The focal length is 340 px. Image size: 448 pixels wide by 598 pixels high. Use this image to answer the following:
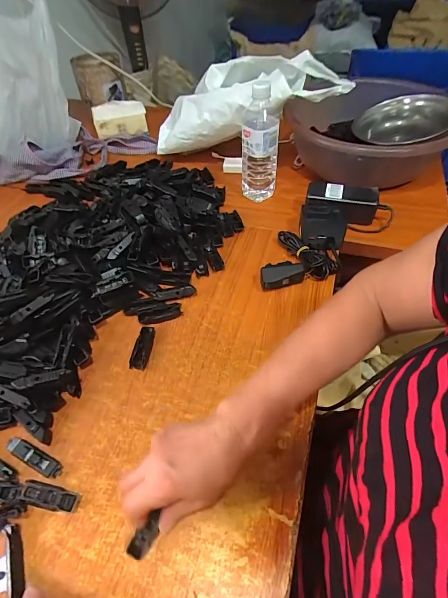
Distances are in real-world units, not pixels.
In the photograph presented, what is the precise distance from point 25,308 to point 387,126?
31.77 inches

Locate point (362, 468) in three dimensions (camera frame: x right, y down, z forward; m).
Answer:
(0.108, 0.132, 0.262)

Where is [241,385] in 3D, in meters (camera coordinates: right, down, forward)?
(0.023, 0.114, 0.443)

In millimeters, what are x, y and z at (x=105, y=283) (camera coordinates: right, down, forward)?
(-185, -25, 527)

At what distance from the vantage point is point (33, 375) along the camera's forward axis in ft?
1.372

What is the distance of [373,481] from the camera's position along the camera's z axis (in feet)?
0.821

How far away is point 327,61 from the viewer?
1.702 m

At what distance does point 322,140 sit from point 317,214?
0.537 ft

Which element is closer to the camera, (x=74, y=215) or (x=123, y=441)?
(x=123, y=441)

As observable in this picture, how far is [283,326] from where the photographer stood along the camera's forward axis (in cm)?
50.3

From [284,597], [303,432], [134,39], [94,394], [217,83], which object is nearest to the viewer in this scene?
[284,597]

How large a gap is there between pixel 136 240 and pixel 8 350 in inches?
9.78

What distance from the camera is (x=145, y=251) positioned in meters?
0.567

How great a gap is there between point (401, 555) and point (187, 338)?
0.349 metres

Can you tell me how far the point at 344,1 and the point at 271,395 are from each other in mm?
1886

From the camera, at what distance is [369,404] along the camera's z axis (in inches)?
10.97

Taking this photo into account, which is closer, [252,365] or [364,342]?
[364,342]

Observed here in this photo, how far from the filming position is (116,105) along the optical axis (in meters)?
0.857

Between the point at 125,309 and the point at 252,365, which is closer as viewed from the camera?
the point at 252,365

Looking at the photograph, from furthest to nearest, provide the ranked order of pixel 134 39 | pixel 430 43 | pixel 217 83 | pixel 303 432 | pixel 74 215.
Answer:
pixel 430 43 → pixel 134 39 → pixel 217 83 → pixel 74 215 → pixel 303 432

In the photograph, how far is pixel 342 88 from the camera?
1.948 ft

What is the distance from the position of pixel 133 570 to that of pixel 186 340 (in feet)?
0.873

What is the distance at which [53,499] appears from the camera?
1.191 feet
